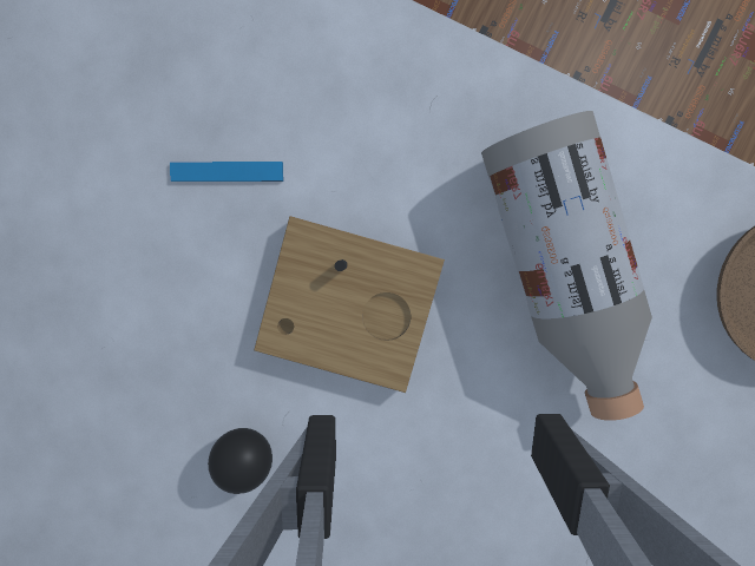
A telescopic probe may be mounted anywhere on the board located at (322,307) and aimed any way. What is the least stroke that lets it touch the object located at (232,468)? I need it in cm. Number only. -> 5
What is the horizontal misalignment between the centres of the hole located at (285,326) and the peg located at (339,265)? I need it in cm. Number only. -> 5
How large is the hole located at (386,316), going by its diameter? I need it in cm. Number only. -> 3
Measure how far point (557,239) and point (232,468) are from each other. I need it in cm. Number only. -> 23
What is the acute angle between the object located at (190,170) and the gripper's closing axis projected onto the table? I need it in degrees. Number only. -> 0
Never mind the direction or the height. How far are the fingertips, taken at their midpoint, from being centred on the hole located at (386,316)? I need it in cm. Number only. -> 1
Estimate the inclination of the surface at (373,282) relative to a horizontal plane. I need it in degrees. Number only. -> 0
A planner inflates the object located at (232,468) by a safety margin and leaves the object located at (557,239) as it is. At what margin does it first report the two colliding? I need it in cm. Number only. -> 18
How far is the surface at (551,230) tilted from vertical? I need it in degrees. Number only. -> 60
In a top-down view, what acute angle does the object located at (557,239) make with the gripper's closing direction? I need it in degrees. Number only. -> 72
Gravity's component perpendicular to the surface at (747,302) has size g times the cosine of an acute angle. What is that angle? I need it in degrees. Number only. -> 0
